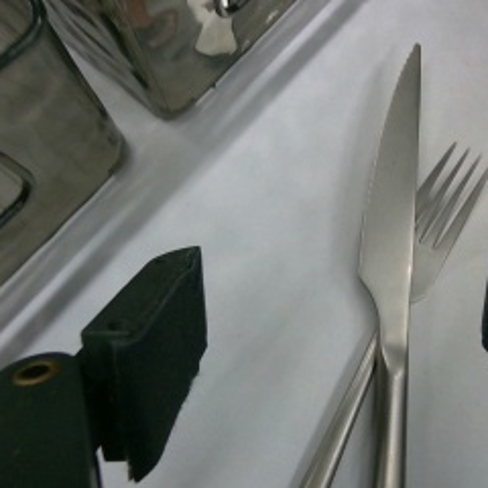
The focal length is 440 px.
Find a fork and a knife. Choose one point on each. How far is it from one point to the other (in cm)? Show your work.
Fork: pixel (438, 226), depth: about 18.1 cm
Knife: pixel (391, 210), depth: about 16.7 cm
Offset in the image plane: about 2.3 cm
Depth offset = 18.1 - 16.7 = 1.4 cm
Total distance = sqrt(offset in the image plane^2 + depth offset^2) = sqrt(2.3^2 + 1.4^2) = 2.7 cm
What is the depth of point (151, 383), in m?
0.071
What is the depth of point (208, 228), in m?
0.173
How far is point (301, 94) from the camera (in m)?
0.189
